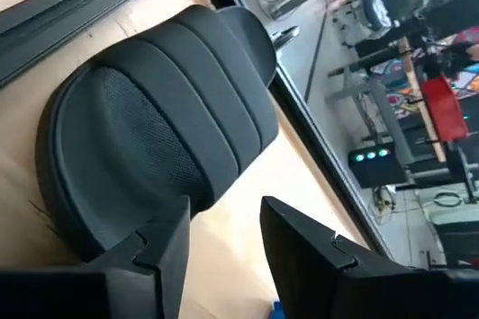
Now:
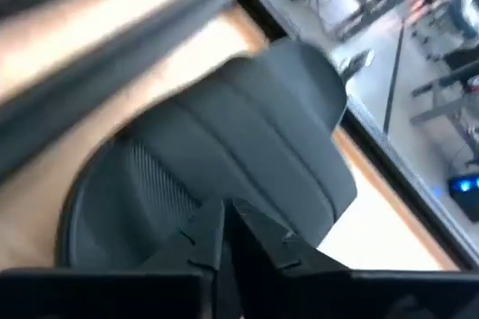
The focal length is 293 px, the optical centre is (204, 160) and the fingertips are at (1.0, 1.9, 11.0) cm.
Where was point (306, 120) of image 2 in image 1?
[247, 69]
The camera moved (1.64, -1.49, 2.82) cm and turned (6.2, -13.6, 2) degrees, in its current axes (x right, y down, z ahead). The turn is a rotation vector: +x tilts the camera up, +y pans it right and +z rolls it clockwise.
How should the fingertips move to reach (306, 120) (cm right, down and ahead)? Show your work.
Match in image 1: (247, 69)
Lens distortion: small, but the shift is too small to rely on once the turn is undone
Depth ≈ 14.7 cm
Right of the camera = (x - centre x) × depth / focal length = (306 - 204) × 14.7 / 293 = 5.1 cm
Down from the camera = (y - centre y) × depth / focal length = (120 - 160) × 14.7 / 293 = -2.0 cm
Offset = (right, down, depth) - fingertips = (5.1, -2.0, 14.7) - (1.0, 1.9, 11.0) = (4.1, -3.9, 3.7) cm
Would closing now pinch that exact spot? no
